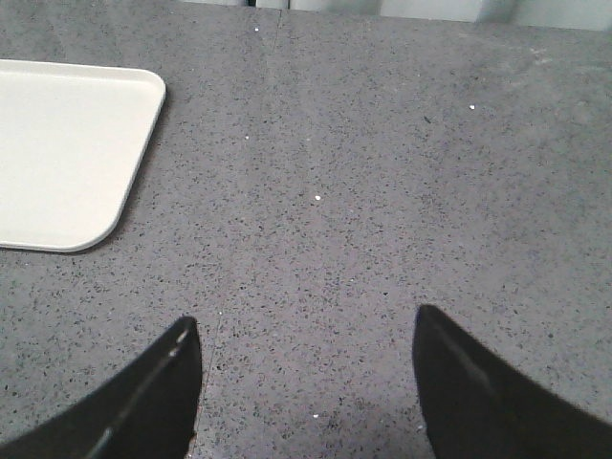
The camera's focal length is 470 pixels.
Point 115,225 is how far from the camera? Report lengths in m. approx. 0.372 m
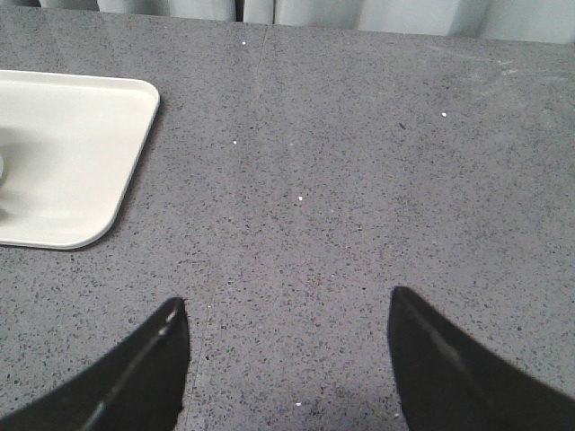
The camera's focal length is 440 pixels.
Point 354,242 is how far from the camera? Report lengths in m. approx. 0.377 m
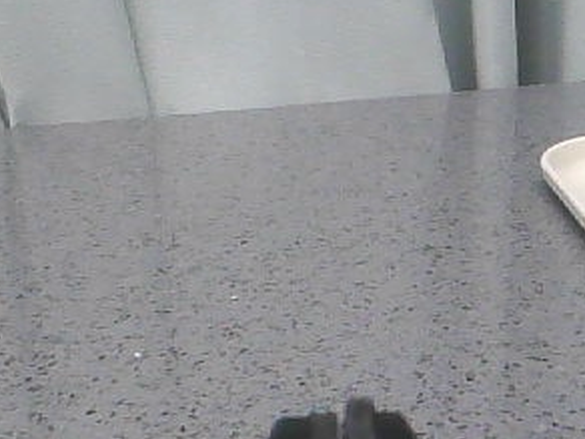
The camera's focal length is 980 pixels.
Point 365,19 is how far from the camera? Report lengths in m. approx. 0.581 m
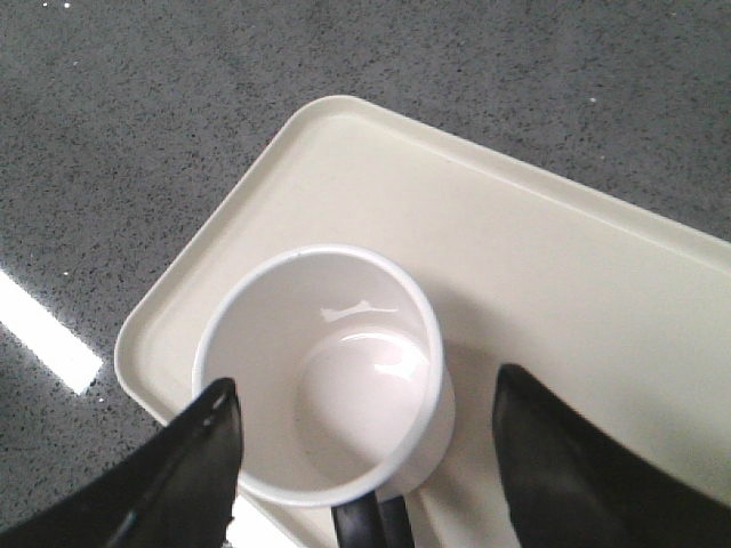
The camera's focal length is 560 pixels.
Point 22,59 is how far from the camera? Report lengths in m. approx. 0.492 m
